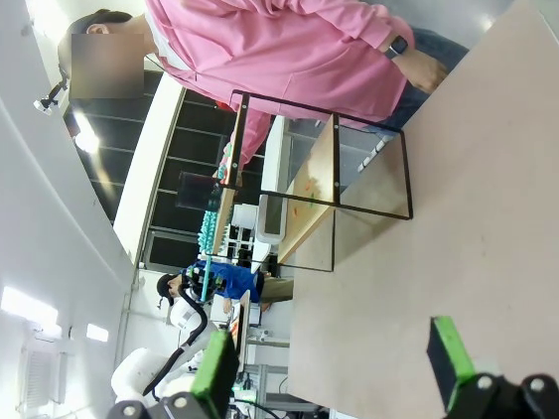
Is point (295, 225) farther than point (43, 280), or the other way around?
point (43, 280)

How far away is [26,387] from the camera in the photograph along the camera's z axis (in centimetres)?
204.8

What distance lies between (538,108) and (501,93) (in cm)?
8.4

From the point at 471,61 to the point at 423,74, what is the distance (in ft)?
0.52

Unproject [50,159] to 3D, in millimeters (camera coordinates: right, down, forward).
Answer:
(-1718, -399, 2332)

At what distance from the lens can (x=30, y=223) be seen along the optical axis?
7.178 feet

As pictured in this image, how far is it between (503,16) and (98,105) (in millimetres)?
5789

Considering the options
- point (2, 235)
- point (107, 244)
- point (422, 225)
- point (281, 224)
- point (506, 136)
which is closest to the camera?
point (506, 136)

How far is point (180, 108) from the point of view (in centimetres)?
539.7

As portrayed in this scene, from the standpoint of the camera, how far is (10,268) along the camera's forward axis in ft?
6.39

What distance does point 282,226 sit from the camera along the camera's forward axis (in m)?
0.82

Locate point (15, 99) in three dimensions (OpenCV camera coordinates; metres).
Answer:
(-1.585, -0.687, 1.703)

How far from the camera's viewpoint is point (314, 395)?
930 millimetres

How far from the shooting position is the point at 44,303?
2.45 meters

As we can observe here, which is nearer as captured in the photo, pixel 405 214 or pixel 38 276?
pixel 405 214

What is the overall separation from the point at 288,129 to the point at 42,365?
106.51 inches

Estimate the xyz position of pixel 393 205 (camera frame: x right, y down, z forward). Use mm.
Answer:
(232, -11, 714)

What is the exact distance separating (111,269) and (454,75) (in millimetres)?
4384

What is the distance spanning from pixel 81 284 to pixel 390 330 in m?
3.45

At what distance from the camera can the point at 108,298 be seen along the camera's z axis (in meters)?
4.07

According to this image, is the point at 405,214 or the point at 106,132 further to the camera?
the point at 106,132

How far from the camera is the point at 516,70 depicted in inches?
15.57

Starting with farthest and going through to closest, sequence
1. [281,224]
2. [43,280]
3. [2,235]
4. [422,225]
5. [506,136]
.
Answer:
[43,280]
[2,235]
[281,224]
[422,225]
[506,136]
